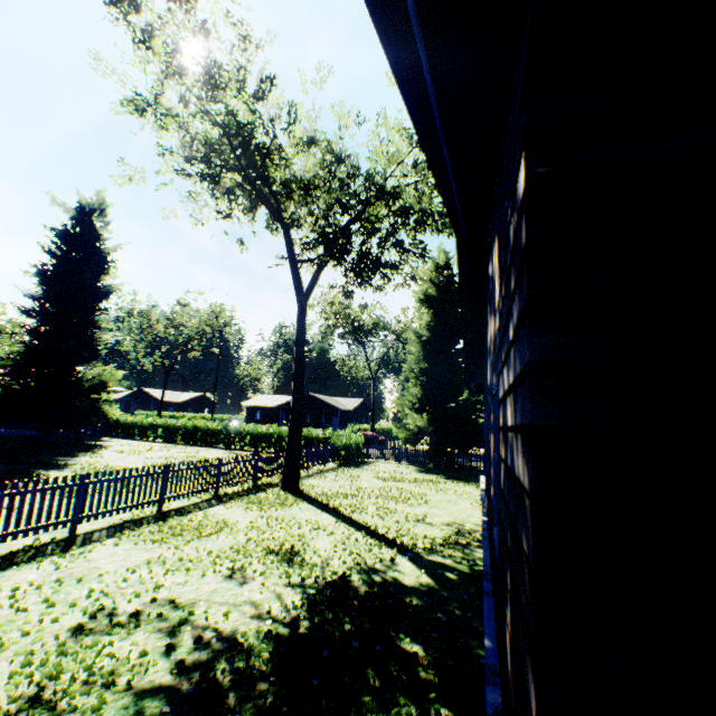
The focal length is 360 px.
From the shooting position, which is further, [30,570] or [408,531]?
[408,531]

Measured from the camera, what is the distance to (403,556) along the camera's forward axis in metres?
8.35

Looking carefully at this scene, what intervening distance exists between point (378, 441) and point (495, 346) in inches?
1453

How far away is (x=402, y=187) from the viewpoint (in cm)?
1705

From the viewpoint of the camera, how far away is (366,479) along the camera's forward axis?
18.5 metres

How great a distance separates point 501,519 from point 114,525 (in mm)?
10427

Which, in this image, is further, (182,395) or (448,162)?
(182,395)

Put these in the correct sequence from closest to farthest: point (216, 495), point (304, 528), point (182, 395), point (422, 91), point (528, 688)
point (528, 688)
point (422, 91)
point (304, 528)
point (216, 495)
point (182, 395)

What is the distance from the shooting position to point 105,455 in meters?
21.7

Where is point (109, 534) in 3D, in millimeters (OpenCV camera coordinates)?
(-6024, 4264, 8664)

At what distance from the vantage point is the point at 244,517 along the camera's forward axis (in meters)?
10.7

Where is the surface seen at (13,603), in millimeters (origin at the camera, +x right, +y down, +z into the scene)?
(-5176, 3695, 5387)

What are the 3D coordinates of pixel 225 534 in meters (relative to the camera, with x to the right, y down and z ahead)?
(-3.39, 4.50, 9.15)

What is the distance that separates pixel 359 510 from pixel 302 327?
822 cm

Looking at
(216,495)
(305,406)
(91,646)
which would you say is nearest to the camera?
(91,646)

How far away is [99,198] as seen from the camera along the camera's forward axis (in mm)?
30297

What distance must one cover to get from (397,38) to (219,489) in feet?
47.8

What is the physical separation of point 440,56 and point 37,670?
7007mm

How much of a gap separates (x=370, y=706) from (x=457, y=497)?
12.6m

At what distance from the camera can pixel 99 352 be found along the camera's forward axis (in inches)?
1121

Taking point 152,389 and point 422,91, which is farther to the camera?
point 152,389

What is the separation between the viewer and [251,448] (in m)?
30.7

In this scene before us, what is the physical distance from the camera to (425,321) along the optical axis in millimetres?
26062
